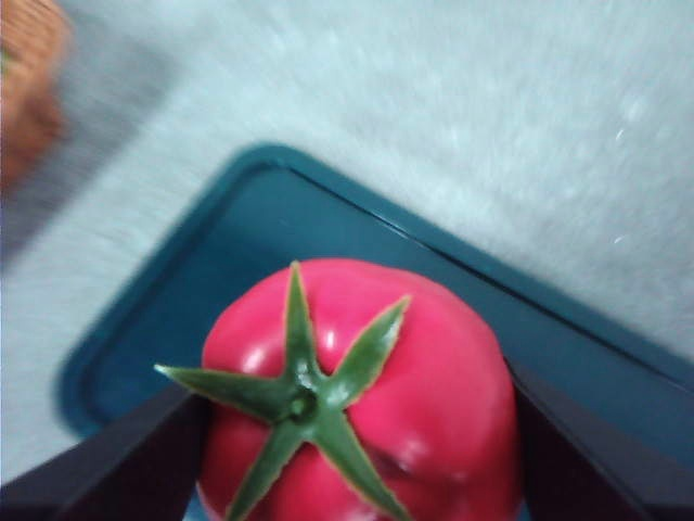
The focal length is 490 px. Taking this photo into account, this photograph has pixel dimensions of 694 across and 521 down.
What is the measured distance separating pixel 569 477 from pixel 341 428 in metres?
0.04

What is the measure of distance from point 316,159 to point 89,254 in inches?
4.73

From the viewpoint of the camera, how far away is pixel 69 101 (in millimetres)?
269

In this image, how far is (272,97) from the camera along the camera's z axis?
265 mm

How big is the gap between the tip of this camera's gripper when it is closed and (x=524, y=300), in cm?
12.3

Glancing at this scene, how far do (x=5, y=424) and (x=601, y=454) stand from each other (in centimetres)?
23.7

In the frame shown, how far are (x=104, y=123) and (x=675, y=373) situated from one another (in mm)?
300

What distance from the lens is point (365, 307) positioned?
0.320 feet

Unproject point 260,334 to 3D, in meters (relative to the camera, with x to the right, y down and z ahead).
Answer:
(-0.019, 0.015, 0.099)

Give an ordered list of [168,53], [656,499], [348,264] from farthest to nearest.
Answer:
[168,53] > [348,264] > [656,499]

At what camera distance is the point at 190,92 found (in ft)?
0.88

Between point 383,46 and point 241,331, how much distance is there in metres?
0.22

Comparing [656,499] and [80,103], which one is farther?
[80,103]

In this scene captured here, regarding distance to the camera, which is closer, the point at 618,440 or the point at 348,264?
the point at 618,440

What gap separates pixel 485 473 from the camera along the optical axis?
8.8 cm

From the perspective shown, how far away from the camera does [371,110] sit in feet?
0.86

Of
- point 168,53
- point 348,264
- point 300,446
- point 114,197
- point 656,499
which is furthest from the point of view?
point 168,53

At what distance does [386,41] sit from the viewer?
27.7cm

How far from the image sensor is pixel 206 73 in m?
0.27

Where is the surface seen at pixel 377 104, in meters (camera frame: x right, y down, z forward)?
(0.012, -0.083, 0.262)

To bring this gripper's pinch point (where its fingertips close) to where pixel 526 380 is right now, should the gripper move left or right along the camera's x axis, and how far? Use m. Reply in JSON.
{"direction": "right", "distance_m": 0.036}

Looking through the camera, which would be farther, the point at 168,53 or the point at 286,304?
the point at 168,53

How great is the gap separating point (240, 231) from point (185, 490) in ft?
0.51

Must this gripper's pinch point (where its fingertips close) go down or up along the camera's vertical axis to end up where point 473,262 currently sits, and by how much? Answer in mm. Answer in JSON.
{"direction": "up", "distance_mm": 28}

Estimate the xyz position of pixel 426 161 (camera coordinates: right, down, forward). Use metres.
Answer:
(0.036, -0.050, 0.250)

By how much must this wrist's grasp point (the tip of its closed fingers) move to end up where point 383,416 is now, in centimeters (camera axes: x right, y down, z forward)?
(0.4, -0.2, -3.7)

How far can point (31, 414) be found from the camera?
8.42 inches
